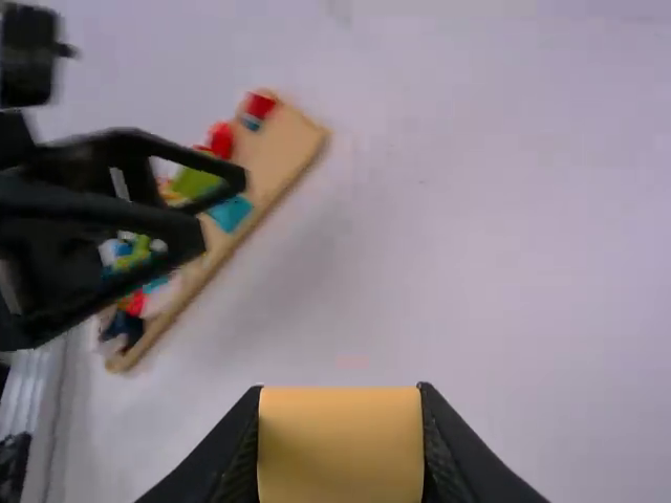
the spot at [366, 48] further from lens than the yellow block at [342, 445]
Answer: yes
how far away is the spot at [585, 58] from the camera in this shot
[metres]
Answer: That's 0.277m.
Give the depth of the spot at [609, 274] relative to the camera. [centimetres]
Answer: About 20.2cm from the camera.
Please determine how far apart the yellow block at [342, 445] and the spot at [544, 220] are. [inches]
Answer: My estimate is 8.1in.
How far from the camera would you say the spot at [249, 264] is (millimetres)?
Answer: I'd estimate 421mm.
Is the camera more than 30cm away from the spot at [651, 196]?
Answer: no
